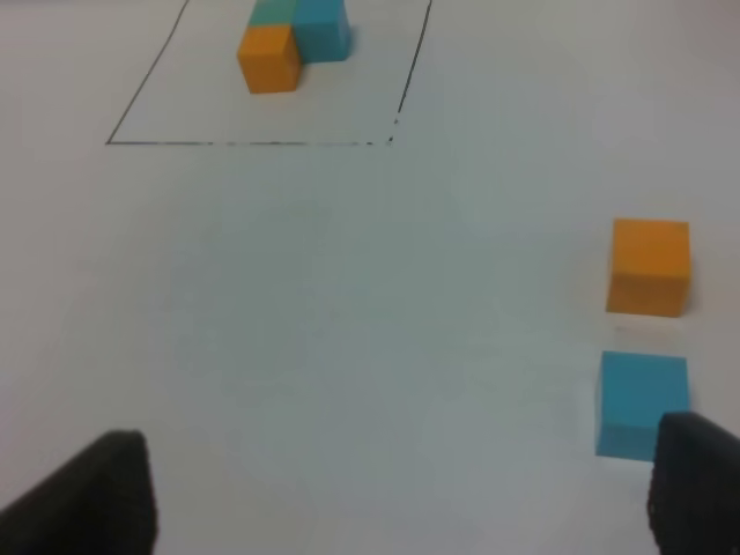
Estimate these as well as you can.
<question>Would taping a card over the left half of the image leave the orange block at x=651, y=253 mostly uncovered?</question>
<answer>Yes</answer>
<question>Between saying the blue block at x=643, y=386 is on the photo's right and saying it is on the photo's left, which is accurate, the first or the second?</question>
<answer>The first</answer>
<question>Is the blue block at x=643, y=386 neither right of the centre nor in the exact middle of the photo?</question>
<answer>No</answer>
